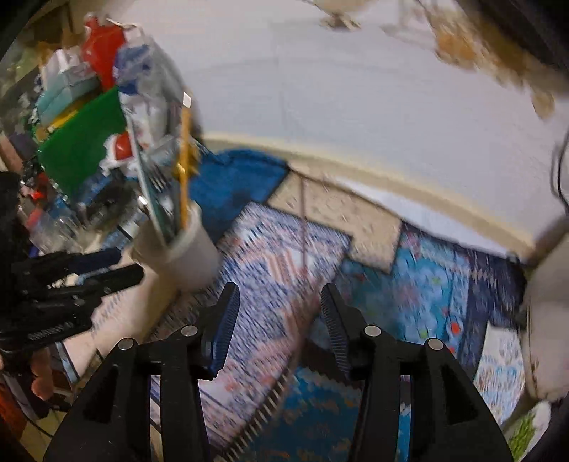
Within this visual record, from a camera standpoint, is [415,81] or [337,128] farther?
[337,128]

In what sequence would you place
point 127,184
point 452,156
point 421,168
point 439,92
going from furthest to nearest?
point 127,184 > point 421,168 > point 452,156 > point 439,92

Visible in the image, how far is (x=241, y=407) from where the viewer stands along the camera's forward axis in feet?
0.602

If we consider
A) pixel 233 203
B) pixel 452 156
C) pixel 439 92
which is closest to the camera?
pixel 439 92

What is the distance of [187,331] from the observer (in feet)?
0.252

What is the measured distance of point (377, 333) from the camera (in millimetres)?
72

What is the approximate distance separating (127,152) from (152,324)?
13.38 inches

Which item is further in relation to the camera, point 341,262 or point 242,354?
point 341,262

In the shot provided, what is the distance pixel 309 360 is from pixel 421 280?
0.175 meters

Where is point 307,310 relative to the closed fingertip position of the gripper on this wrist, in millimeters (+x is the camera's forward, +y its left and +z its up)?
(116, -33, -52)

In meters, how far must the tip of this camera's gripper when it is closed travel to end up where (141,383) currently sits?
0.092

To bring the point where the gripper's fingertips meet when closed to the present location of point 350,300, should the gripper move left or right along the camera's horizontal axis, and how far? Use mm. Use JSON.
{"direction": "right", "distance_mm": 85}

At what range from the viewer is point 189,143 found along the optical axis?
8.41 inches

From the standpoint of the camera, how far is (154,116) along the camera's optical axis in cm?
31.4

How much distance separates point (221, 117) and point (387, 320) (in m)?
0.459

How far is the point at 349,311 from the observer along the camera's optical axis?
0.290 ft

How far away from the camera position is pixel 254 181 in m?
0.392

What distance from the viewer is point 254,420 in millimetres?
173

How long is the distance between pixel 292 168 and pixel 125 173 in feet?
1.157

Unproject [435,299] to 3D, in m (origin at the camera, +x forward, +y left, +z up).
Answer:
(0.222, -0.204, -0.083)

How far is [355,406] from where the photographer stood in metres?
0.169

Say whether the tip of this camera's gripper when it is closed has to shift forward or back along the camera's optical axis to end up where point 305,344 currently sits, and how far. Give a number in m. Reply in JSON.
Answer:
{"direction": "forward", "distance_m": 0.092}

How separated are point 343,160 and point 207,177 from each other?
0.870 ft

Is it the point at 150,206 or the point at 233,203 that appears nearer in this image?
the point at 150,206

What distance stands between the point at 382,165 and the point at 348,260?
163 mm

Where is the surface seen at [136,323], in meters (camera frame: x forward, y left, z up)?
(0.253, 0.207, -0.130)

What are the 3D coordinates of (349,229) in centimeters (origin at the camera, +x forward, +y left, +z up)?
(30.5, -10.2, 0.8)
